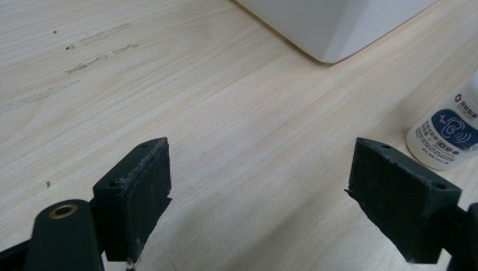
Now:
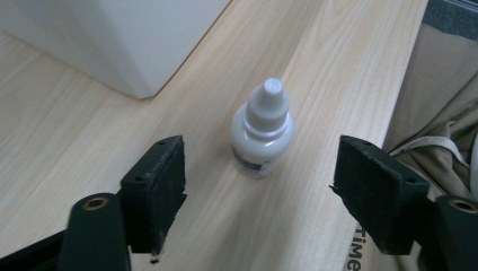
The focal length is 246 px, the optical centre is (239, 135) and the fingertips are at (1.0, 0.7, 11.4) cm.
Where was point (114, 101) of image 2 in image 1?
[291, 57]
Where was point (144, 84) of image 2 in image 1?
[343, 44]
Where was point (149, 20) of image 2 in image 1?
out of view
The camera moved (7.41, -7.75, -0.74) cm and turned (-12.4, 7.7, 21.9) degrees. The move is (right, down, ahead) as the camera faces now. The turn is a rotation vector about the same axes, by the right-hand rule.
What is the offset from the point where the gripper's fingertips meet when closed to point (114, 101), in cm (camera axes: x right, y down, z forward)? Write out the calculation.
Same point in image 1: (291, 57)
Lens distortion: small
With the camera's turn undone = (291, 57) rotated by (12.4, -7.7, -21.9) degrees = (215, -14)
Disparity in y = -14 - 101 = -115 px
Pixels from centre = -14 - 135 = -149 px
Depth = (focal length * move down - pixels from centre * move ahead) / disparity = (246 * (-7.75) - (-149) * (-0.74)) / (-115) = (-1906.5 - 110.26) / (-115) = -2016.76 / (-115) = 17.5 cm
Right of the camera = (x - centre x) * depth / focal length = (114 - 239) * 17.5 / 246 = -8.9 cm
Down from the camera = (y - centre y) * depth / focal length = (101 - 135) * 17.5 / 246 = -2.4 cm
Offset = (right, down, depth) - fingertips = (-8.9, -2.4, 17.5) - (1.0, 0.7, 11.4) = (-9.9, -3.1, 6.1) cm
Between the fingers? no
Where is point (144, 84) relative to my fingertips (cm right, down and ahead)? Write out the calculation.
Same point in image 1: (343, 44)
Lens distortion: small
With the camera's turn undone = (343, 44) rotated by (12.4, -7.7, -21.9) degrees = (262, -47)
Disparity in y = -47 - 84 = -131 px
Pixels from centre = -47 - 135 = -182 px
Depth = (focal length * move down - pixels from centre * move ahead) / disparity = (246 * (-7.75) - (-182) * (-0.74)) / (-131) = (-1906.5 - 134.68) / (-131) = -2041.18 / (-131) = 15.6 cm
Right of the camera = (x - centre x) * depth / focal length = (144 - 239) * 15.6 / 246 = -6.0 cm
Down from the camera = (y - centre y) * depth / focal length = (84 - 135) * 15.6 / 246 = -3.2 cm
Offset = (right, down, depth) - fingertips = (-6.0, -3.2, 15.6) - (1.0, 0.7, 11.4) = (-7.0, -3.9, 4.2) cm
Between the fingers? no
